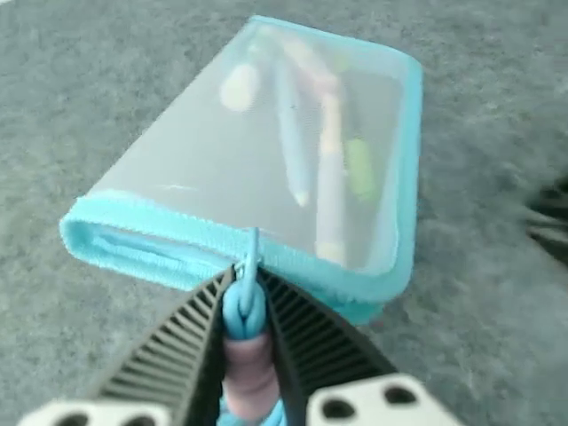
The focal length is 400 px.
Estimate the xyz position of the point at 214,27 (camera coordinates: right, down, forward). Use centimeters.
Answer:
(-5.1, -14.2, 30.1)

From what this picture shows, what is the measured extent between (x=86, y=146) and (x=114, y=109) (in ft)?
0.108

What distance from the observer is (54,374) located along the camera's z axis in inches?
8.58

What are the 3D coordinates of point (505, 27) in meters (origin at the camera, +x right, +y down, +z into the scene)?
(0.141, -0.120, 0.254)

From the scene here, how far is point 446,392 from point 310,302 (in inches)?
4.91

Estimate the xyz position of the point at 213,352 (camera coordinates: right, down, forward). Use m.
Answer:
(-0.016, 0.032, 0.094)

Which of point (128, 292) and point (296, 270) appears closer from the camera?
point (296, 270)

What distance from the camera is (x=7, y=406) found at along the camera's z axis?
0.215 meters

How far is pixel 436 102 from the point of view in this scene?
242mm

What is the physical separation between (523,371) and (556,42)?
19.5 centimetres

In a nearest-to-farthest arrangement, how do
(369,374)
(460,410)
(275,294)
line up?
(369,374), (275,294), (460,410)

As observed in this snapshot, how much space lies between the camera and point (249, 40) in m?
0.284

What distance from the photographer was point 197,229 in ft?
0.458

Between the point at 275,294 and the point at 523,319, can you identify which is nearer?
the point at 275,294

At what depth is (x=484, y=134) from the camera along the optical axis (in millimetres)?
230

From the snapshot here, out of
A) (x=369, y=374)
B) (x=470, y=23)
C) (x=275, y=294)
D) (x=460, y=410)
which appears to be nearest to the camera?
(x=369, y=374)

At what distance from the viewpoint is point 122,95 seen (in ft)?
0.933

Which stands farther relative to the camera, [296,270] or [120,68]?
[120,68]

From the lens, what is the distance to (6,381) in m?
0.220

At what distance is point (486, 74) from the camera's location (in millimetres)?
243

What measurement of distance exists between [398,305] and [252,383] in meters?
0.115

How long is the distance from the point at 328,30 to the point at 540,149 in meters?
0.157

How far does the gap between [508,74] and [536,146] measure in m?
0.050
